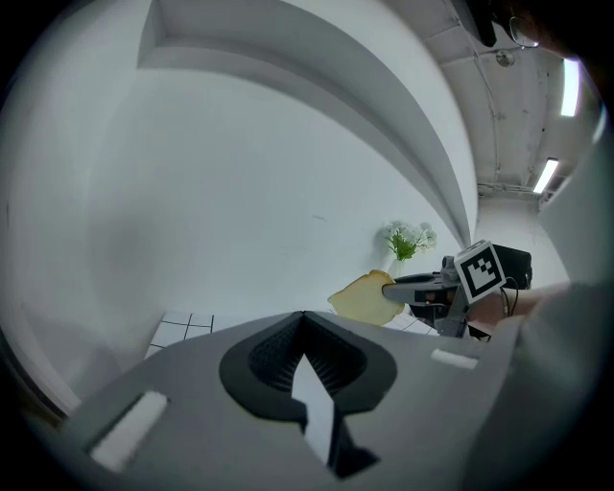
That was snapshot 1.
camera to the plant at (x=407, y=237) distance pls About 0.44 m
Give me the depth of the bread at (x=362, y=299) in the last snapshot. About 0.26 m
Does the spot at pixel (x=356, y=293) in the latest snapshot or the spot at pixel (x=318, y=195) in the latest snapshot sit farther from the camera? The spot at pixel (x=318, y=195) in the latest snapshot
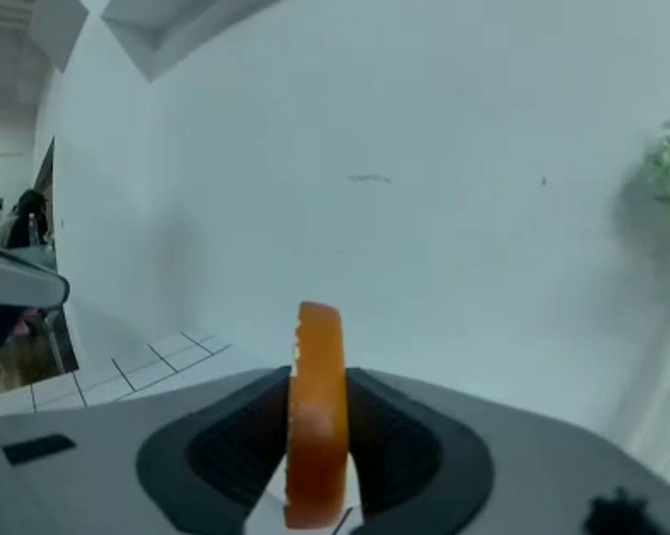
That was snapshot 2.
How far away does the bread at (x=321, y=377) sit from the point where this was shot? About 0.11 m
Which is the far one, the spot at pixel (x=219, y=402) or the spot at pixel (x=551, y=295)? The spot at pixel (x=551, y=295)
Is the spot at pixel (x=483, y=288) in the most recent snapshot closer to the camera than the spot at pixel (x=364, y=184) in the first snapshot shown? Yes
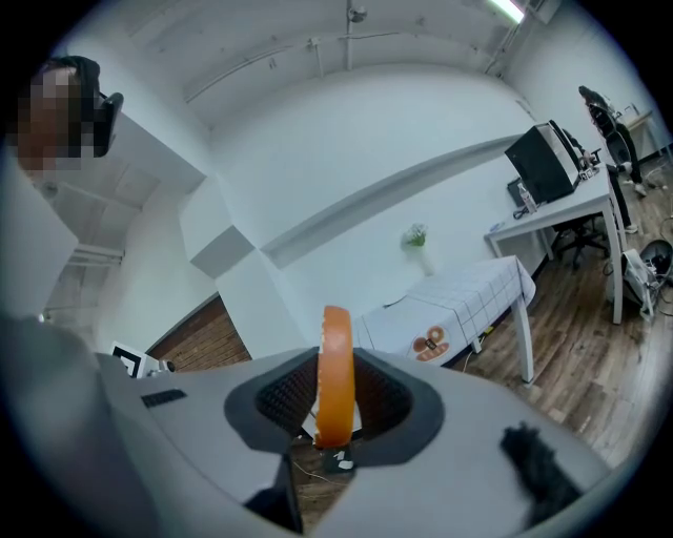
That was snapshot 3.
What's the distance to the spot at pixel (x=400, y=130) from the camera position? About 0.98 m
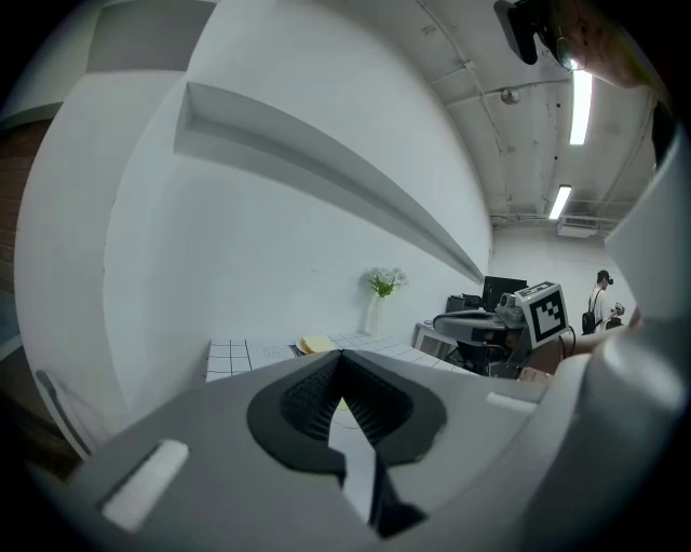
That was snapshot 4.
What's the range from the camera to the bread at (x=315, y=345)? About 0.57 m
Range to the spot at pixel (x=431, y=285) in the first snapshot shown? About 0.18 m
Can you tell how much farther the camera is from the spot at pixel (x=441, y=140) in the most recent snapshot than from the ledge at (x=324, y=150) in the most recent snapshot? About 0.48 m
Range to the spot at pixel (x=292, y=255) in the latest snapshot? About 0.57 m
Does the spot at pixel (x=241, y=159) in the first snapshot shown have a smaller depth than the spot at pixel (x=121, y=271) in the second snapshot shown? Yes
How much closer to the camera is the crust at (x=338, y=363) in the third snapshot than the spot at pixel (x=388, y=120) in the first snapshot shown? 0.31 m
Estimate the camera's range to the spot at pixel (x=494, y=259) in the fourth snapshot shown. About 3.27 m
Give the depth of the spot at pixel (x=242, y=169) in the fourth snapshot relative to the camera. About 0.43 m
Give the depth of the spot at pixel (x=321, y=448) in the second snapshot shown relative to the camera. About 0.09 m
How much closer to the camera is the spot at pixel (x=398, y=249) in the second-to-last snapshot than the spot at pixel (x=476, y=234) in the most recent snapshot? 0.72 m
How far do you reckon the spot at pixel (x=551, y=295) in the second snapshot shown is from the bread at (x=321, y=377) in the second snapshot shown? About 0.24 m
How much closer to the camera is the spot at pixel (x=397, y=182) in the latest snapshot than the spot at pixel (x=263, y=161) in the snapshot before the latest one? 0.36 m
